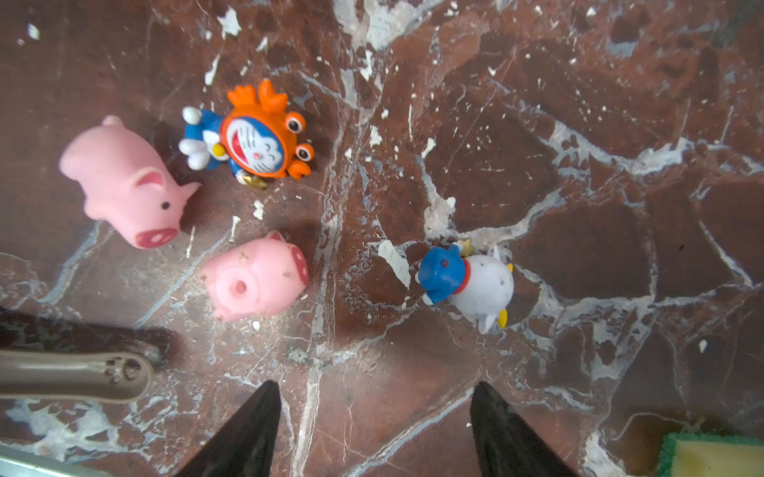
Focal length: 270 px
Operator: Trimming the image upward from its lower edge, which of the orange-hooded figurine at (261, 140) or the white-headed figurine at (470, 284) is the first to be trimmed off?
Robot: the white-headed figurine
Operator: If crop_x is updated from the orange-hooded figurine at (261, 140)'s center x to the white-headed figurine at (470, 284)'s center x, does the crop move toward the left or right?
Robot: right
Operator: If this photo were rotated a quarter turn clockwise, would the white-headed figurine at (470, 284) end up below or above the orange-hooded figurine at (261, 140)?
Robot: below
